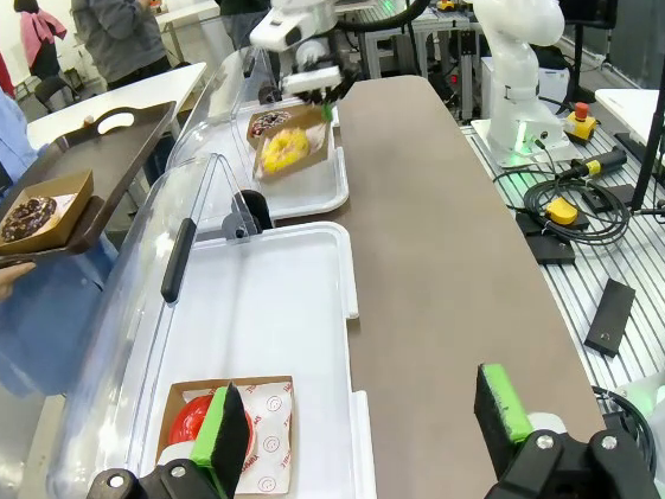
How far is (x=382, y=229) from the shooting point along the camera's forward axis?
2.078 ft

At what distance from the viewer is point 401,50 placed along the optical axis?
280.6 cm

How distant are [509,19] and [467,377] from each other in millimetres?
731

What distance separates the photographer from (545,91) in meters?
2.016

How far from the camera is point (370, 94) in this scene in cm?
100.0

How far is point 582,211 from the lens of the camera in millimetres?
775

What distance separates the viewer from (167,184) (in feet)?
1.555

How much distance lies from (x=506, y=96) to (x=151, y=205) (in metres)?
0.803

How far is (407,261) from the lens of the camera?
58.0 centimetres

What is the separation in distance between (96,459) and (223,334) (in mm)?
280

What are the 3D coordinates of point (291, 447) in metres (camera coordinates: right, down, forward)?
(-0.041, 0.201, 0.403)

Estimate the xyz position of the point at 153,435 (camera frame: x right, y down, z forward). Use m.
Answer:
(-0.202, 0.211, 0.426)

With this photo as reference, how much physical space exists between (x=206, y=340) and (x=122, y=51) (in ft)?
5.150

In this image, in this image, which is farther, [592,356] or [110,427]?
[592,356]

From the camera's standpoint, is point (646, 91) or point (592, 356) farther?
point (646, 91)

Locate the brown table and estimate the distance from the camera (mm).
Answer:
[452, 276], 548 mm

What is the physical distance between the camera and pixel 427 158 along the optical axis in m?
0.757

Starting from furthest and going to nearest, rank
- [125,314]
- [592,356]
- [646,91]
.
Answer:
[646,91]
[592,356]
[125,314]
